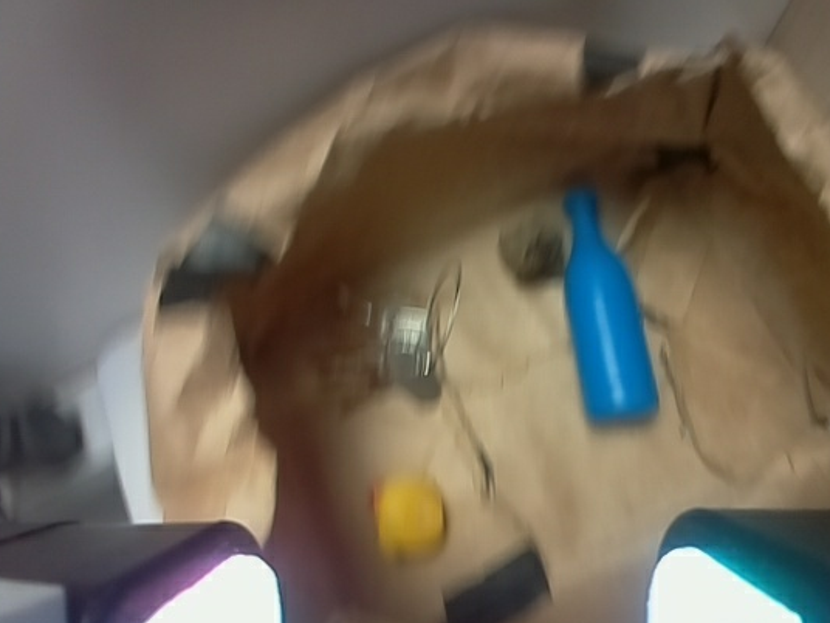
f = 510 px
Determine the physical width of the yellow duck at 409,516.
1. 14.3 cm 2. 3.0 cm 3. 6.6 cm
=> 2. 3.0 cm
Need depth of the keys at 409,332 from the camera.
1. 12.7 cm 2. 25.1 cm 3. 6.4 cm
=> 2. 25.1 cm
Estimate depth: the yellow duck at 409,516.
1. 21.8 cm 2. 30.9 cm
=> 1. 21.8 cm
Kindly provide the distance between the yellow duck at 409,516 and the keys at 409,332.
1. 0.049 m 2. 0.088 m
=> 2. 0.088 m
